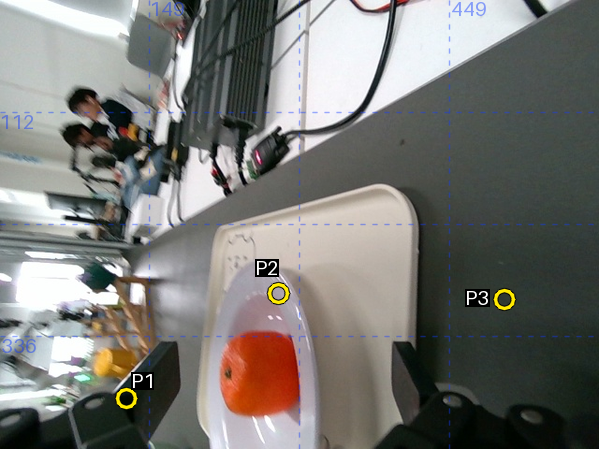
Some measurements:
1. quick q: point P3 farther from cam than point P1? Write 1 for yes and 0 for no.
1
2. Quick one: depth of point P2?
29.7 cm
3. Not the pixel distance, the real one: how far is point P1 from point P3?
16.3 cm
